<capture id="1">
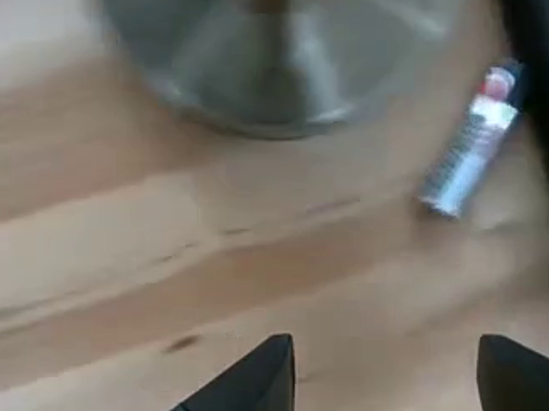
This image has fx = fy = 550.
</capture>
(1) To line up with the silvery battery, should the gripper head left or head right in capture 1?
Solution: right
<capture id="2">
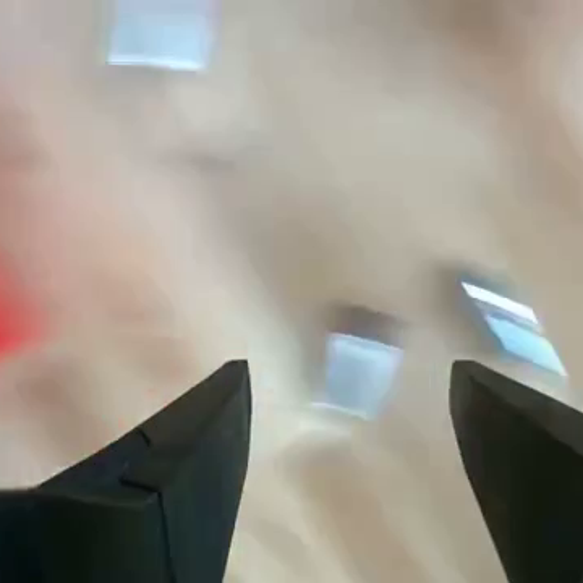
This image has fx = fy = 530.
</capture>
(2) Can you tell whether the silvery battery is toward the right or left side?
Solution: left
